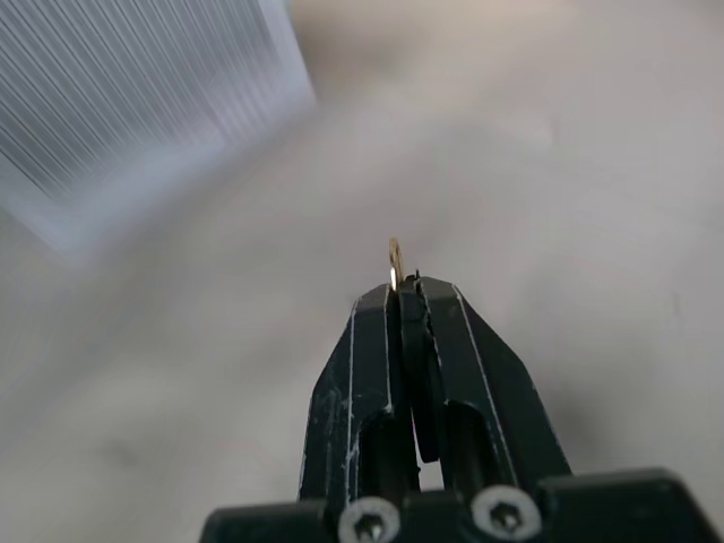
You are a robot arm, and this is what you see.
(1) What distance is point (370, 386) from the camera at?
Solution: 0.064 m
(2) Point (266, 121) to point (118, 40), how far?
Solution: 0.078 m
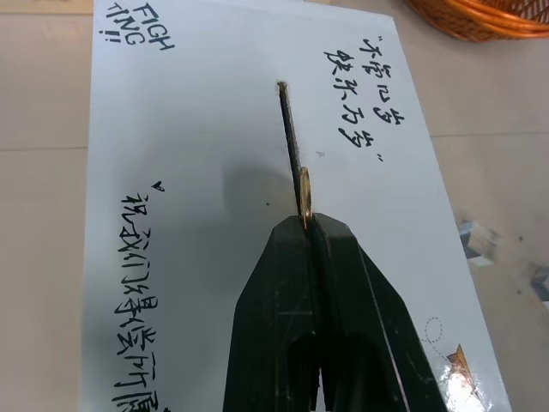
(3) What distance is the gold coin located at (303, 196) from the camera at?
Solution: 0.104 m
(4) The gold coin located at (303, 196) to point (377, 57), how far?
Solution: 0.079 m
